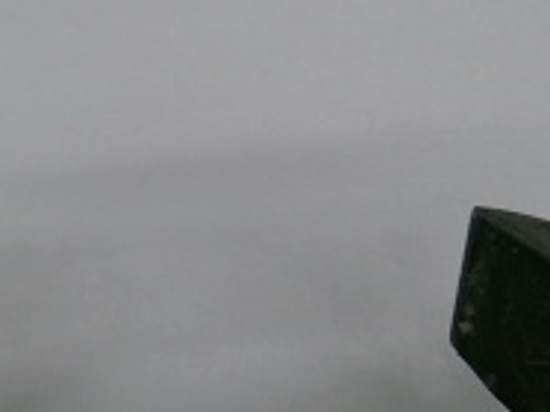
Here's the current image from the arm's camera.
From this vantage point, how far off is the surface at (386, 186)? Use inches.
Estimated at 7 inches.
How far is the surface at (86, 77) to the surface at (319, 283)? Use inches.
4 inches
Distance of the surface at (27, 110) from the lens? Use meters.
Its depth is about 0.19 meters.
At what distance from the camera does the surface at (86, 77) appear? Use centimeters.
Around 20 centimeters.
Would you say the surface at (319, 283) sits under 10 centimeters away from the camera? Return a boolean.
false
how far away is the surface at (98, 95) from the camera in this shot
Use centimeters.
It's roughly 20 centimeters from the lens.
